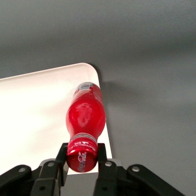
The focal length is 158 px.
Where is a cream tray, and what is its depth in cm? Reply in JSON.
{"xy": [12, 118], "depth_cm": 39.2}
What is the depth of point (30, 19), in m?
0.347
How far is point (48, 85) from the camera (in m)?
0.368
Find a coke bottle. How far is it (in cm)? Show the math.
Pixel: (85, 116)
Edge pixels: (66, 127), (103, 127)
Apparent size = 103 − 66 = 37 px
Real size ≈ 4.1 cm
Distance = focal length × real size / apparent size = 158 × 4.1 / 37 = 17.5 cm
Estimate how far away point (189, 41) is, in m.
0.321
